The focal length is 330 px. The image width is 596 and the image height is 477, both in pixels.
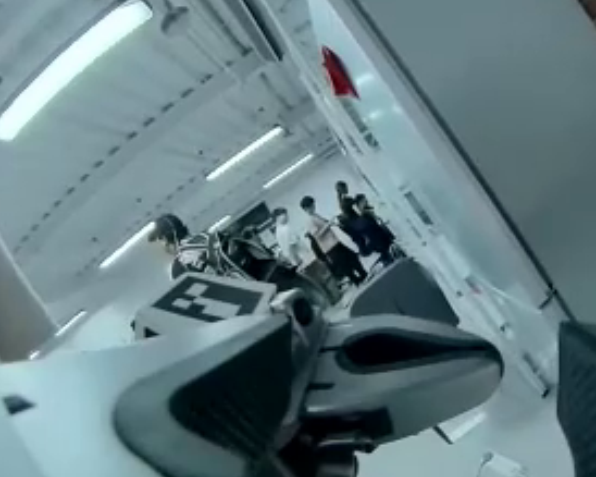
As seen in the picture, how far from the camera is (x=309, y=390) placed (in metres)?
0.17

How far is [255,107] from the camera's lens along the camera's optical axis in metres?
4.10

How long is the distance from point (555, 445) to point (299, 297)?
1257 millimetres

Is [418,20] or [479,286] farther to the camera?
[479,286]

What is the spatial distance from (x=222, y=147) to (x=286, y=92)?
1.13 meters

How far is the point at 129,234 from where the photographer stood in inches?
192.46

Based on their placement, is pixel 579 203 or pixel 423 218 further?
pixel 423 218

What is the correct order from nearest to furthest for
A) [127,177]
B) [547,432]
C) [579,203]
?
1. [579,203]
2. [547,432]
3. [127,177]

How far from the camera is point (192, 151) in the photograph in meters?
4.38

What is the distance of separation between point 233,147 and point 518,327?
4.25m

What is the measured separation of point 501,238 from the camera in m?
0.55

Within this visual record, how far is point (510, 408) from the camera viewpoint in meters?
1.16

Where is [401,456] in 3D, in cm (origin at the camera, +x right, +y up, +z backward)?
(40.6, -105.8, -144.5)

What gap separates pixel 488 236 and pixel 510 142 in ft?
0.65

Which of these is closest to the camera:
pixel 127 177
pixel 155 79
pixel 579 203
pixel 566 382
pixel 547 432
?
pixel 566 382

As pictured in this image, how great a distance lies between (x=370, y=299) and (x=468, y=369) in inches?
40.26

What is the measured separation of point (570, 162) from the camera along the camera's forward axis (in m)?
0.50

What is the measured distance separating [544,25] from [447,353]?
2.461 ft

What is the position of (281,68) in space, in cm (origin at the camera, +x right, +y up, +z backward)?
(-28.9, 195.3, -366.8)

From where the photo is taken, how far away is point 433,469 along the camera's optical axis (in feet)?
4.02

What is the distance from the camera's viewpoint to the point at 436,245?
1.10m

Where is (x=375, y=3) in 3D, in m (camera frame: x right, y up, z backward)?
(0.125, 0.469, -0.547)
